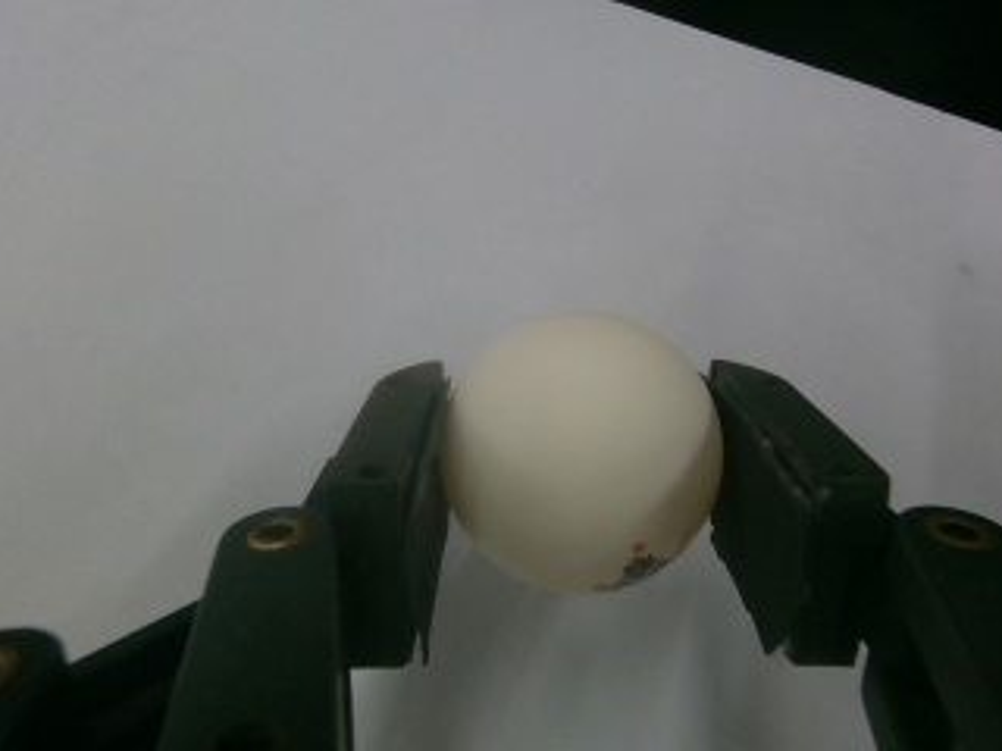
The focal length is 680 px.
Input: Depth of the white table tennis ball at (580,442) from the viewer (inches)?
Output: about 2.7 in
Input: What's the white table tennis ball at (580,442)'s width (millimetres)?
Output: about 33 mm
